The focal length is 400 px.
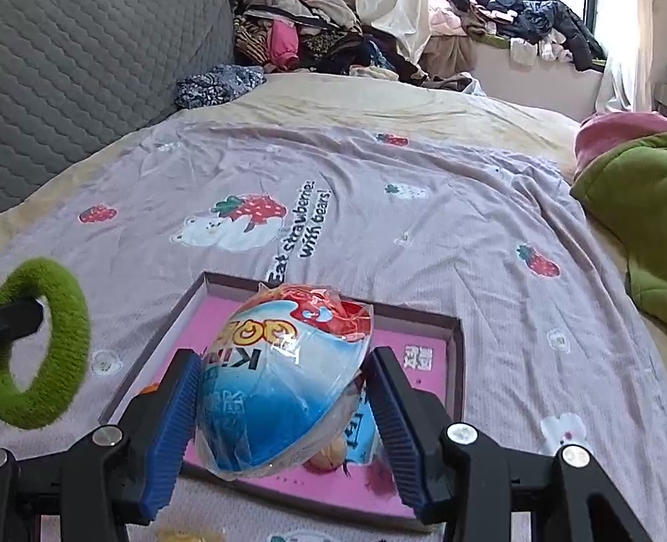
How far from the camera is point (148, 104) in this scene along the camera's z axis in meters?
1.062

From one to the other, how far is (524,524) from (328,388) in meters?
0.294

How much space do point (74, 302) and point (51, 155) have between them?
86.0 cm

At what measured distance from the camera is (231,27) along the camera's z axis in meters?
1.495

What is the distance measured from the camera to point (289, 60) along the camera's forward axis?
5.188 ft

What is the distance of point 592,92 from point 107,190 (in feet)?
9.756

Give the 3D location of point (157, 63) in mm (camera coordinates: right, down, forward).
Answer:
(-548, -666, 1072)

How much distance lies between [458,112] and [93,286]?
115.3 cm

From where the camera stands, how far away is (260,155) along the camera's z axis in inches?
31.00

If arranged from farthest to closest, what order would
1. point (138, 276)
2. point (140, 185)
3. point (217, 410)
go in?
point (140, 185)
point (138, 276)
point (217, 410)

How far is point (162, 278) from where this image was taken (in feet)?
1.593

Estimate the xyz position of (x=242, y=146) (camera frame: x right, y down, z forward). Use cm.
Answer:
(-19.2, -26.6, 81.5)

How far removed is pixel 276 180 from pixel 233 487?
0.534m

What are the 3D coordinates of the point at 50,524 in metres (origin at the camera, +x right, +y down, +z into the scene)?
(-0.227, 0.220, 0.223)

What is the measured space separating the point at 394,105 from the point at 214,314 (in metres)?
1.013

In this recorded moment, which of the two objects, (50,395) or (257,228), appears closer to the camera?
(50,395)

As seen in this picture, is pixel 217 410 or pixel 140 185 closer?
pixel 217 410

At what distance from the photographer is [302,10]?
1637 mm

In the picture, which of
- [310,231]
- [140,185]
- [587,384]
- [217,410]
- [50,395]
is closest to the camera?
[217,410]

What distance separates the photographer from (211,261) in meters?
0.518

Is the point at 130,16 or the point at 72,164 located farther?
the point at 130,16

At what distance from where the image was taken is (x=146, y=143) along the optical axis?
82.5 centimetres

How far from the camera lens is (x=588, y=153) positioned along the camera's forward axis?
679mm
